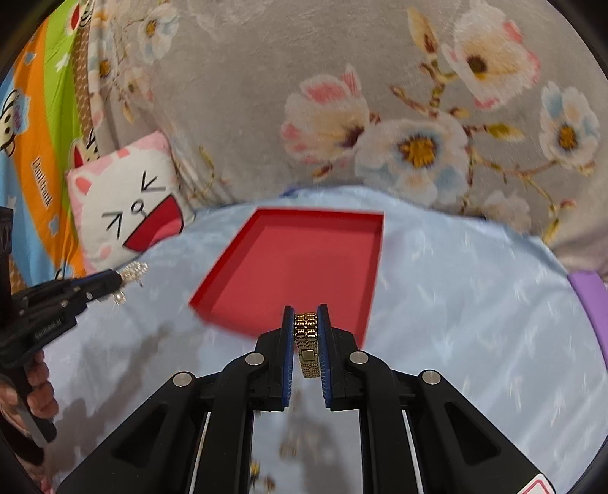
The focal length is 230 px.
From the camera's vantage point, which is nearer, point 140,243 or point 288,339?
point 288,339

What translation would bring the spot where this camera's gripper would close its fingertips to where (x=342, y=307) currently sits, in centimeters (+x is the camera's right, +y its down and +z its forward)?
(4.9, 3.5, 18.7)

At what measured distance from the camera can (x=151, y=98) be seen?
16.76 inches

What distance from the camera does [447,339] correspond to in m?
0.247

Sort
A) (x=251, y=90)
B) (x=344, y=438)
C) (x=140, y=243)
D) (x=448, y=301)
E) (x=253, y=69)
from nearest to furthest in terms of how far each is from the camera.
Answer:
(x=344, y=438) < (x=448, y=301) < (x=253, y=69) < (x=251, y=90) < (x=140, y=243)

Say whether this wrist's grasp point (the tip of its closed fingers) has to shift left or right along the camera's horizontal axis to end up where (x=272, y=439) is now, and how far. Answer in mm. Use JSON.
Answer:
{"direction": "left", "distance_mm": 36}

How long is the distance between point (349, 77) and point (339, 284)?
1.076 ft

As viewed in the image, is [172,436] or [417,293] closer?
[172,436]

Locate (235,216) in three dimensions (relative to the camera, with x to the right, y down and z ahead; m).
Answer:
(-0.169, -0.093, 0.541)

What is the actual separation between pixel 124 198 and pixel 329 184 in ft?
1.668

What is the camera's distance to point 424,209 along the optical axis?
0.394 metres

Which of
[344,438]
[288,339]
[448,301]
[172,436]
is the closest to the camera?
[172,436]

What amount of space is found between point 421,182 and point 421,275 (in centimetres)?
18.1

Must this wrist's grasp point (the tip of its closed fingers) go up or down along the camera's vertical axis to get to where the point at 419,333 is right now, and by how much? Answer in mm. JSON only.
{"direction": "down", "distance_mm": 64}

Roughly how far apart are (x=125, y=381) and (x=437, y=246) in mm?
544

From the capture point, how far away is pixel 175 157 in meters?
0.586

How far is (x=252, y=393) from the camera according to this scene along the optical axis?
0.202 ft

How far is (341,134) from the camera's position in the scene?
37.7cm

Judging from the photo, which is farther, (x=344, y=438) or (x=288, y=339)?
(x=344, y=438)

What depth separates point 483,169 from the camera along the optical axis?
30.8 centimetres

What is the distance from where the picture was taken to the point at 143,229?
1.612 feet

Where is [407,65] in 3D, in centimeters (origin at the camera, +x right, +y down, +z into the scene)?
(15.1, -28.0, 23.7)

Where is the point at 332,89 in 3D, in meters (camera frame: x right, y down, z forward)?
(0.044, -0.271, 0.313)

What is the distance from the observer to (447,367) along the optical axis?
0.728ft

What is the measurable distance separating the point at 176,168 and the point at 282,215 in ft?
1.444

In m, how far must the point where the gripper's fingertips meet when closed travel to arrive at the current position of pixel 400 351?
0.187

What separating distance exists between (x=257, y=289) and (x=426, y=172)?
14.14 inches
